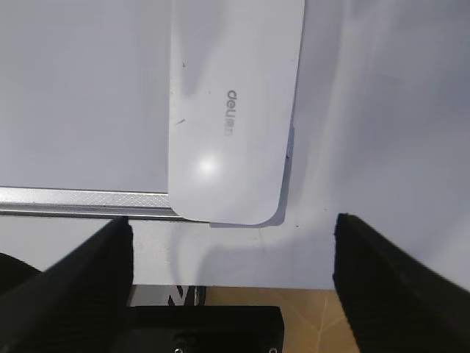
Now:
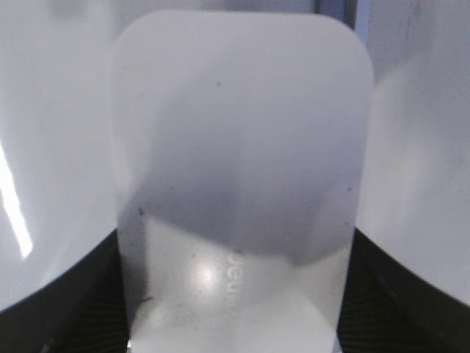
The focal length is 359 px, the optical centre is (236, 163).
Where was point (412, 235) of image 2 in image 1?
[345, 144]
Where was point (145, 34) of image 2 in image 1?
out of view
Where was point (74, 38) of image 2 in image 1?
out of view
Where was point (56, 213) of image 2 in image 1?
[88, 89]
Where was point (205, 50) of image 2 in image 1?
out of view
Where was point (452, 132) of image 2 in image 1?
[372, 61]
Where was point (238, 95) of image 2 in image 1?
out of view
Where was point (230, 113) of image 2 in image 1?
out of view
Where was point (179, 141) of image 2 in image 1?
out of view
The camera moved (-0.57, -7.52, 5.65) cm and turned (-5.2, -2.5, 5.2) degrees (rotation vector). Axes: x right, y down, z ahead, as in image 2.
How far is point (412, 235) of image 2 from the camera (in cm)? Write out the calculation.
Match in image 1: (345, 144)
Lens distortion: small
With the camera's turn undone = (345, 144) rotated by (5.2, 2.5, -5.2) degrees = (360, 100)
Shift in y = 100 - 235 = -135 px
Pixels from centre = 100 - 163 = -63 px
Depth = (focal length * move down - pixels from centre * move ahead) / shift = (359 * (-7.52) - (-63) * 5.65) / (-135) = (-2699.68 - (-355.95)) / (-135) = -2343.73 / (-135) = 17.4 cm
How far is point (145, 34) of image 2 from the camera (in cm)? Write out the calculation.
Match in image 1: out of view, so can't triangulate
Depth by eye ~ 8.2 cm
